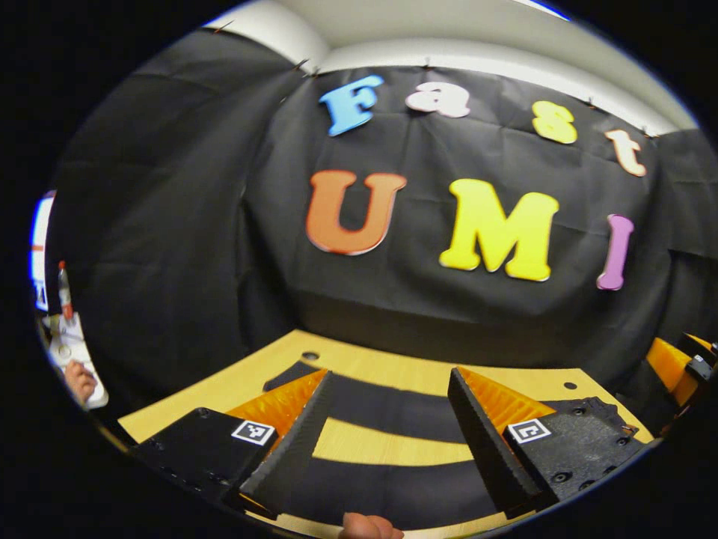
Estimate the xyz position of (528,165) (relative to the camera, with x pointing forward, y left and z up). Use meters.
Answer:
(0.549, -0.518, 0.387)

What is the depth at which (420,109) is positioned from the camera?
2.090 feet

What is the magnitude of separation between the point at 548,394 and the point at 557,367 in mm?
203

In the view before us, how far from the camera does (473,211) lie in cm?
61.7

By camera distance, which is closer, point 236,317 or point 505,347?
point 505,347

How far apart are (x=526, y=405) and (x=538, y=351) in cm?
75.9

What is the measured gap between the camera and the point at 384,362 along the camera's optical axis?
0.662 m

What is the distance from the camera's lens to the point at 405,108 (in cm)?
65.4

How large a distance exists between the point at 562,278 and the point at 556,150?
492mm

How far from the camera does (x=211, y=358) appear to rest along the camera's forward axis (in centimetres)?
71.4

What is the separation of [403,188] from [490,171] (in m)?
0.281

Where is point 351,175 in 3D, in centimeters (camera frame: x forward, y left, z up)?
(71.1, 3.4, 33.8)

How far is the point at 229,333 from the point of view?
78.2cm

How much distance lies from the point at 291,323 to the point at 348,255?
373mm

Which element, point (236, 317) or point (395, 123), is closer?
point (395, 123)

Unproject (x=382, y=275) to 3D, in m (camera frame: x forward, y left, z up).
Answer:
(0.698, -0.069, -0.021)

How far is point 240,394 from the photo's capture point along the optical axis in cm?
40.3

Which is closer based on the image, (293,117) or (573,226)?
(573,226)

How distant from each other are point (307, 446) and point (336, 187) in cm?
75.4

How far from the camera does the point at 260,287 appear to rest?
80.9cm

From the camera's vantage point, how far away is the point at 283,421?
81mm
